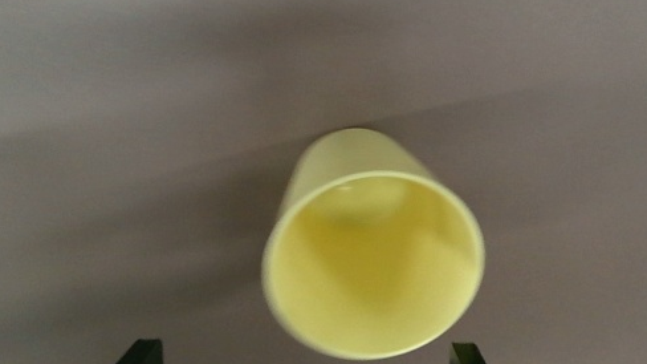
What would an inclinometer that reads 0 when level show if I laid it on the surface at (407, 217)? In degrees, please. around 78 degrees
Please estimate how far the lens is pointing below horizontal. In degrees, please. around 67 degrees
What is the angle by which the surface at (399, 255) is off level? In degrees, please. around 84 degrees
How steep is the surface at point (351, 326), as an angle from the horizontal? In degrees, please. around 79 degrees
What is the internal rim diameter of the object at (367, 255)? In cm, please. around 7 centimetres
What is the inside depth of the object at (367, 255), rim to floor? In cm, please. around 8 centimetres
